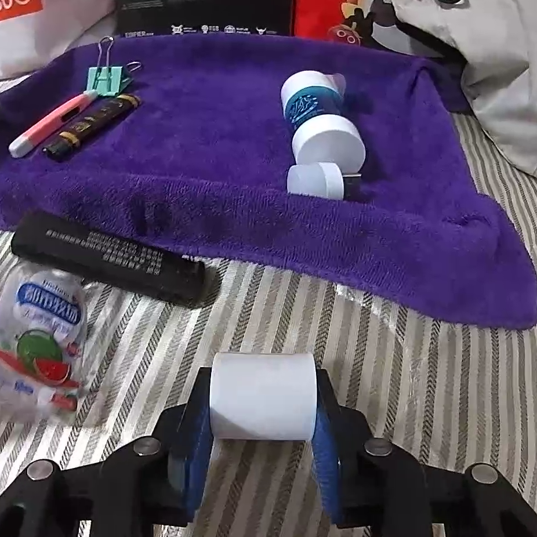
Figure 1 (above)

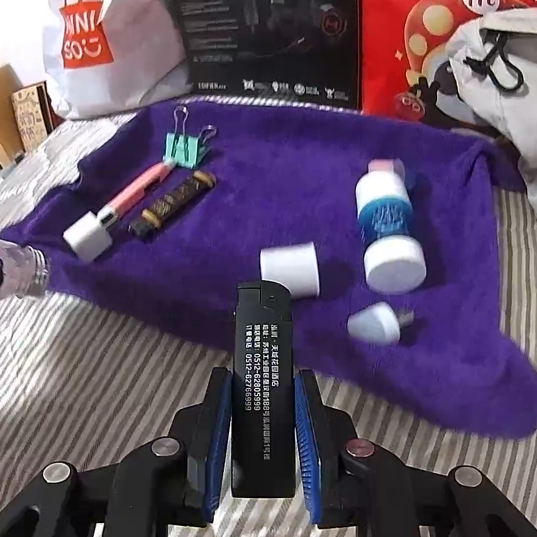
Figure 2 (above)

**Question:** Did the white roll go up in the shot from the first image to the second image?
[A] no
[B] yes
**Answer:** [B] yes

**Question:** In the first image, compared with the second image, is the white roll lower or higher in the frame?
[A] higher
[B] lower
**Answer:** [B] lower

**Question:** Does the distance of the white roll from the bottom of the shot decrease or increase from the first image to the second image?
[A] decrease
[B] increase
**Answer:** [B] increase

